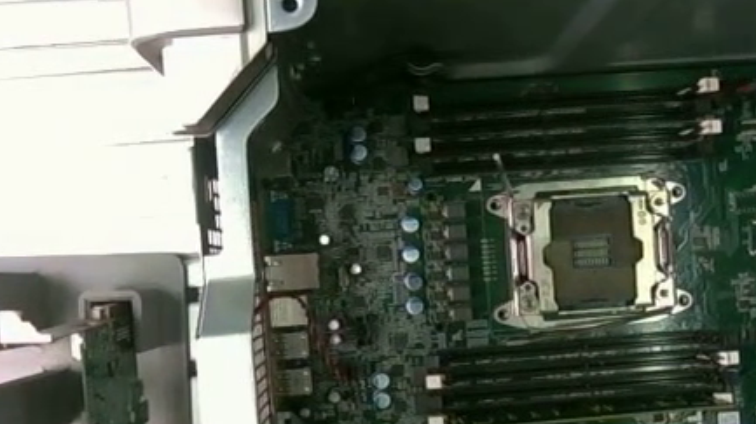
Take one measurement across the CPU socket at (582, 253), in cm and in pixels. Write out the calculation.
True span: about 8.2 cm
Edge pixels: (510, 258), (670, 248)
Span in pixels = sqrt((670 - 510)^2 + (258 - 248)^2) = 160 px
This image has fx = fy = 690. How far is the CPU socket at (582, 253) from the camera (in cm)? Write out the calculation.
Distance = focal length * true span / span in pixels = 690 * 8.2 / 160 = 35.4 cm
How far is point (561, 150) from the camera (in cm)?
34.7
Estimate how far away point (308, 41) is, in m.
0.27
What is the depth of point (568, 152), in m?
0.35
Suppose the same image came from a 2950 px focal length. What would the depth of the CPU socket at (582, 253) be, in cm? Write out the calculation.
Distance = focal length * true span / span in pixels = 2950 * 8.2 / 160 = 151.2 cm
